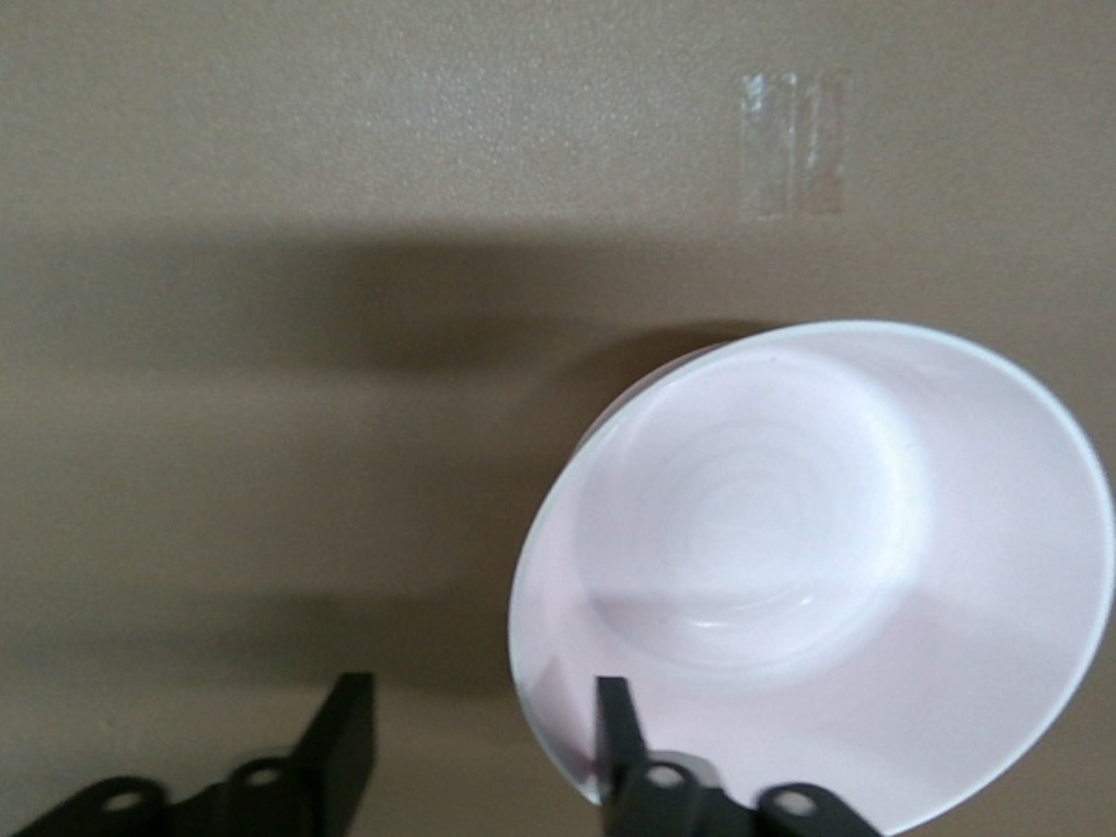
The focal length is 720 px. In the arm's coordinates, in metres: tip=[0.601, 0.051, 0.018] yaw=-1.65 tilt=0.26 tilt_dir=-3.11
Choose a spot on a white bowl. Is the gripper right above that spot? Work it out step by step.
White bowl: pixel (829, 535)
Spot straight below the gripper: (484, 642)
Offset right in the picture ≈ 0.089 m
Offset up in the picture ≈ 0.027 m
Picture right, in the arm's axes = (cos(yaw), sin(yaw)) = (cos(-1.65), sin(-1.65)) = (-0.079, -0.997)
Picture up, in the arm's axes = (-sin(yaw), cos(yaw)) = (0.997, -0.079)
Move = offset right · picture right + offset up · picture up = 0.089 · (-0.079, -0.997) + 0.027 · (0.997, -0.079) = (0.020, -0.091) m
Target = tip + move = (0.601, 0.051) + (0.020, -0.091) = (0.621, -0.040) m
Length of the move = √(0.020² + (-0.091)²) = 0.093 m
Lined up (within 0.02 m)? 0.093 ≥ 0.02, so no
